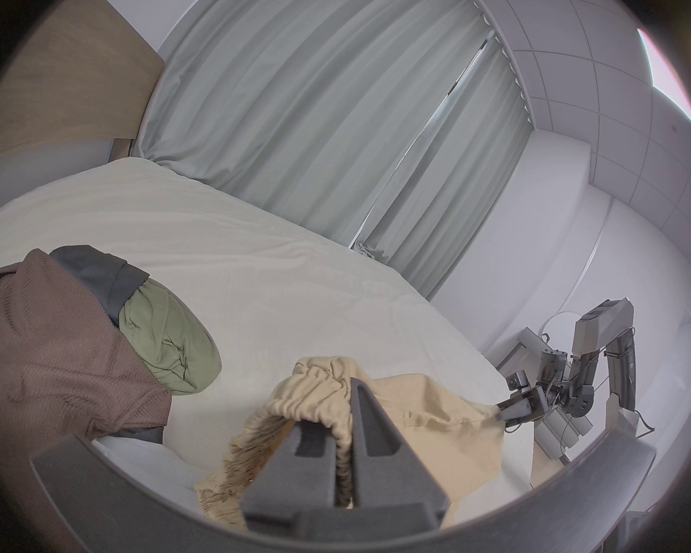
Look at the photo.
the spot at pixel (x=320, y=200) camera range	114.1 cm.
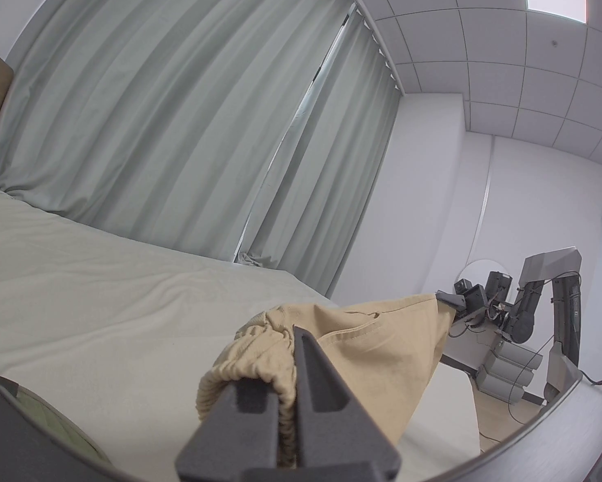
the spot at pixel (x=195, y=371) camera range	37.2 cm.
